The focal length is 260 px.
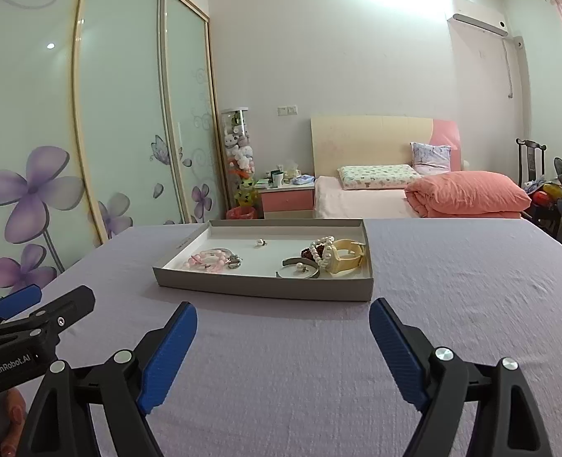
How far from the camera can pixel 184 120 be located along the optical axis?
170.8 cm

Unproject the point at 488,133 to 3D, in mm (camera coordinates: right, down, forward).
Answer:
(2203, -1037, 1915)

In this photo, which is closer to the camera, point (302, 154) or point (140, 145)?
point (140, 145)

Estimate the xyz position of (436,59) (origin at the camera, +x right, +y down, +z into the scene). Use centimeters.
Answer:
(153.0, -167.9, 176.6)

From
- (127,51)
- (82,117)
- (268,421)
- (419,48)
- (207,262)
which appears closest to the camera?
(268,421)

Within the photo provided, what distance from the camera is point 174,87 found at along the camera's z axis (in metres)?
1.517

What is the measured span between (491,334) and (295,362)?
230 mm

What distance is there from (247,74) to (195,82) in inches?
21.41

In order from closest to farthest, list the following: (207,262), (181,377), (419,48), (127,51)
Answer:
(181,377) → (207,262) → (127,51) → (419,48)

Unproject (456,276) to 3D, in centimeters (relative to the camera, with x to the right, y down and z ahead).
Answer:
(26.6, 7.1, 31.6)

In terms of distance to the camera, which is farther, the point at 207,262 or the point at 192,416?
the point at 207,262

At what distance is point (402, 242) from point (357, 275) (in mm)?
152

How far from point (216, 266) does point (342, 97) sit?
2197 mm

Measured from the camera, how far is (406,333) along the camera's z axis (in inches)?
3.14

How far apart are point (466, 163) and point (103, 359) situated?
9.486ft

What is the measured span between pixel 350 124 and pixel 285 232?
76.86 inches

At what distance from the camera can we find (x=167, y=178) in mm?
1533

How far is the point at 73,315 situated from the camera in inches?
4.26

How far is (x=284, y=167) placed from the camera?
238.1cm

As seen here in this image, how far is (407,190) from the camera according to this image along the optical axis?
5.191ft

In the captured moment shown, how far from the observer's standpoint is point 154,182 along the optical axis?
1.391 m

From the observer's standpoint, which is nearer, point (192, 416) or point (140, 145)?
point (192, 416)

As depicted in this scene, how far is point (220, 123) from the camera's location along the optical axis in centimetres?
227.9
